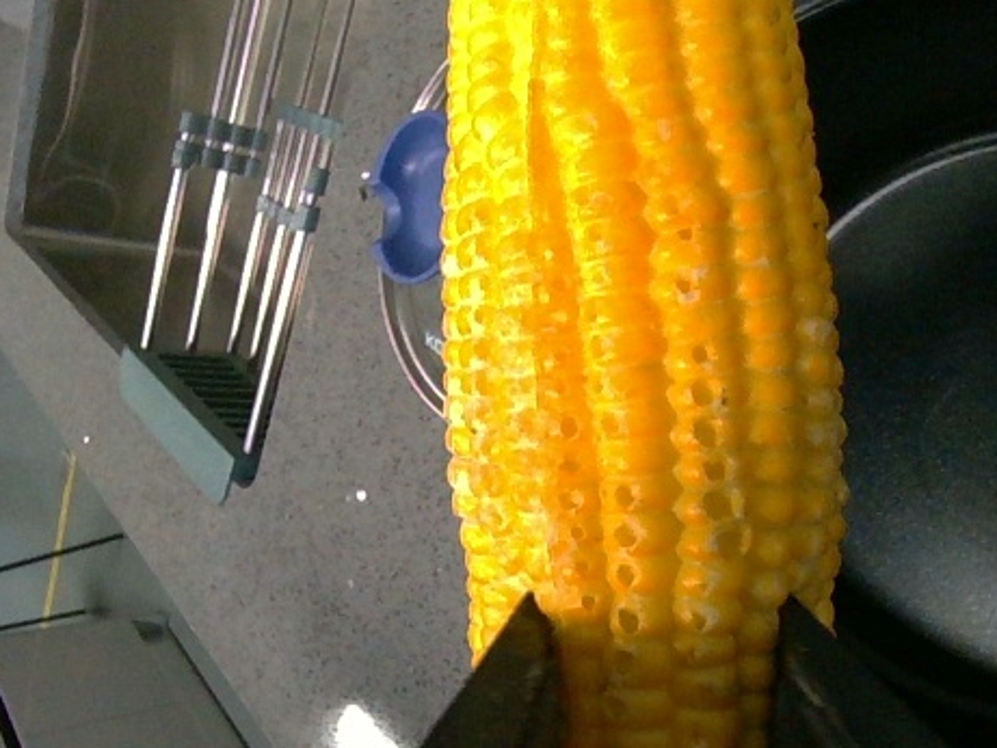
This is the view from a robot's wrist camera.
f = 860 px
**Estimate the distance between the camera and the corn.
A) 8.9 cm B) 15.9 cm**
A) 8.9 cm

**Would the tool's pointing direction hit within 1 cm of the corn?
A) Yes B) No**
B) No

